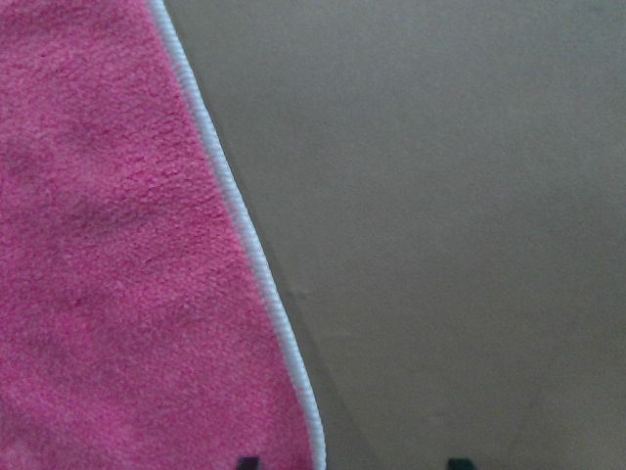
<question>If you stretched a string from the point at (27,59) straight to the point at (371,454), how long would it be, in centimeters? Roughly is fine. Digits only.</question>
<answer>20</answer>
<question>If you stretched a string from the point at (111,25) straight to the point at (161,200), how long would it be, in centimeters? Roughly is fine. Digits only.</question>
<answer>7</answer>
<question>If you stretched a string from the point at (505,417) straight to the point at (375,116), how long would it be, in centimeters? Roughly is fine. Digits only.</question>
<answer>11</answer>
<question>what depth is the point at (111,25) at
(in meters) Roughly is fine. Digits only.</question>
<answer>0.17</answer>
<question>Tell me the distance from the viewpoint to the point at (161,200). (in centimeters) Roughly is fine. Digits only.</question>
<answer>17</answer>
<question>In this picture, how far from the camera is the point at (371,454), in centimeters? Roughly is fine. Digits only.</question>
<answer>16</answer>
